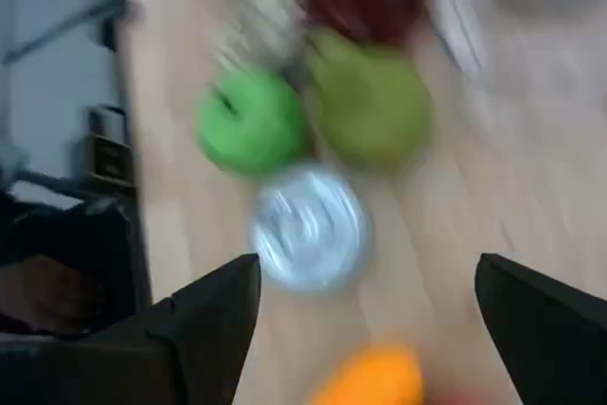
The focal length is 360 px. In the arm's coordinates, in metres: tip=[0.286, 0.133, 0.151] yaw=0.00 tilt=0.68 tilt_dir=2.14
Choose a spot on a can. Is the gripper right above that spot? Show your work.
Can: pixel (306, 230)
Where the gripper would land: (436, 272)
Gap right in the picture ≈ -0.081 m
Gap up in the picture ≈ 0.028 m
Picture right, in the arm's axes = (cos(yaw), sin(yaw)) = (cos(0.00), sin(0.00)) = (1.000, 0.000)
Picture up, in the arm's axes = (-sin(yaw), cos(yaw)) = (0.000, 1.000)
Move = gap right × picture right + gap up × picture up = -0.081 × (1.000, 0.000) + 0.028 × (0.000, 1.000) = (-0.081, 0.028) m
Target = tip + move = (0.286, 0.133) + (-0.081, 0.028) = (0.205, 0.161) m
Length of the move = √((-0.081)² + 0.028²) = 0.086 m
Lined up (within 0.02 m)? 0.086 ≥ 0.02, so no
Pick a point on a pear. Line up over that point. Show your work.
Pear: pixel (370, 101)
Where the gripper would land: (436, 272)
Gap right in the picture ≈ -0.024 m
Gap up in the picture ≈ 0.099 m
Picture right, in the arm's axes = (cos(yaw), sin(yaw)) = (cos(0.00), sin(0.00)) = (1.000, 0.000)
Picture up, in the arm's axes = (-sin(yaw), cos(yaw)) = (0.000, 1.000)
Move = gap right × picture right + gap up × picture up = -0.024 × (1.000, 0.000) + 0.099 × (0.000, 1.000) = (-0.024, 0.099) m
Target = tip + move = (0.286, 0.133) + (-0.024, 0.099) = (0.262, 0.232) m
Length of the move = √((-0.024)² + 0.099²) = 0.102 m
Lined up already (within 0.02 m)? 0.102 ≥ 0.02, so no
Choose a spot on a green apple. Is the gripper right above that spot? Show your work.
Green apple: pixel (251, 118)
Where the gripper would land: (436, 272)
Gap right in the picture ≈ -0.107 m
Gap up in the picture ≈ 0.100 m
Picture right, in the arm's axes = (cos(yaw), sin(yaw)) = (cos(0.00), sin(0.00)) = (1.000, 0.000)
Picture up, in the arm's axes = (-sin(yaw), cos(yaw)) = (0.000, 1.000)
Move = gap right × picture right + gap up × picture up = -0.107 × (1.000, 0.000) + 0.100 × (0.000, 1.000) = (-0.107, 0.100) m
Target = tip + move = (0.286, 0.133) + (-0.107, 0.100) = (0.179, 0.233) m
Length of the move = √((-0.107)² + 0.100²) = 0.146 m
Lined up (within 0.02 m)? 0.146 ≥ 0.02, so no
